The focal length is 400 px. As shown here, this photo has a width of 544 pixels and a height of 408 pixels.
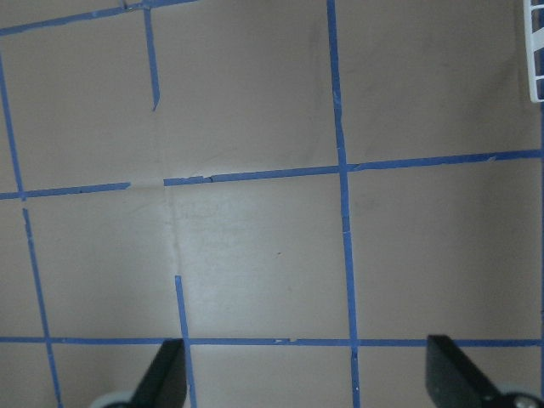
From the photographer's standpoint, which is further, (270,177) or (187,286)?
(187,286)

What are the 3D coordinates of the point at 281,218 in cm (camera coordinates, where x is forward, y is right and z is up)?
(53.5, 1.1, -1.9)

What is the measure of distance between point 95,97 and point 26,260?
0.931 ft

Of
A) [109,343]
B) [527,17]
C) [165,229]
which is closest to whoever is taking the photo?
[527,17]

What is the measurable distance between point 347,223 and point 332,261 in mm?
56

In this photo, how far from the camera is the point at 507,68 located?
45.9cm

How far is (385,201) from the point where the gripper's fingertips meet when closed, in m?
0.375

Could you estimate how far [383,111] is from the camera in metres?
0.491

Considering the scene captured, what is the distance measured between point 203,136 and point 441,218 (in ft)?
1.079

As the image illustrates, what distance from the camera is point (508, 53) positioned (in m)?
0.457

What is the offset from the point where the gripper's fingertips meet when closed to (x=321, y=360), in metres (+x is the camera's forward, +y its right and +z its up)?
(0.393, 0.055, -0.162)

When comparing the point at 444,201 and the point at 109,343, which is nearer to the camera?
the point at 444,201

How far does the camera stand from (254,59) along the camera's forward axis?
0.512 metres

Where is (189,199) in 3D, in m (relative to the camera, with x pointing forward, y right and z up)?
(0.557, -0.119, 0.007)

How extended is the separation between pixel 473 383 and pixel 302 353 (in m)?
0.474

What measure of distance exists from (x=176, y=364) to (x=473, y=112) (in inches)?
18.29

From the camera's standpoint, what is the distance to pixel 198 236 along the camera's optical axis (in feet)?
1.843

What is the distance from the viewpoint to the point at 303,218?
52.9 centimetres

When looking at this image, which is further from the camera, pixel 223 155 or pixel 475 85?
pixel 223 155

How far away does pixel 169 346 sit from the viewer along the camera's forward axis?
0.451ft

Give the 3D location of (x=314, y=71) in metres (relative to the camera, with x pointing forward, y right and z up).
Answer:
(0.501, 0.052, 0.168)

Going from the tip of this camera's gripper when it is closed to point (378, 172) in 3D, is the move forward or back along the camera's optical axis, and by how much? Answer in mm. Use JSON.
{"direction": "forward", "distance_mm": 343}

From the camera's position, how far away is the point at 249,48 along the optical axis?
0.512 meters

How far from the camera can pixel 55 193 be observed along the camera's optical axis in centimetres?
59.5

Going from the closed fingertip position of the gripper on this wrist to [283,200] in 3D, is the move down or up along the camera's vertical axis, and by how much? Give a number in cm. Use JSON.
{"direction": "up", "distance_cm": 6.3}

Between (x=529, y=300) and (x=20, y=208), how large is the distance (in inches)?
28.70

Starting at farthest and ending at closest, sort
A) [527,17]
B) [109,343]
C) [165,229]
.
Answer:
[109,343]
[165,229]
[527,17]
